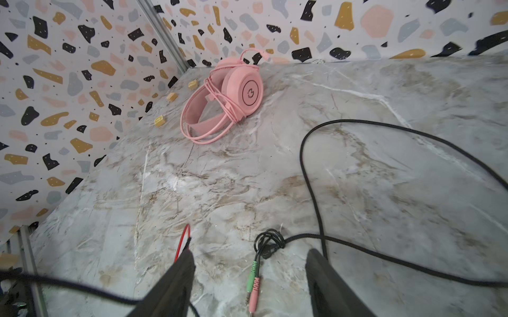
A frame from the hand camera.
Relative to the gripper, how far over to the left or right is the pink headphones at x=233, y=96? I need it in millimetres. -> Left 29 millimetres
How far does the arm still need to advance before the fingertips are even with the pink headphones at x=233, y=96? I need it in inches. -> 12.8 inches
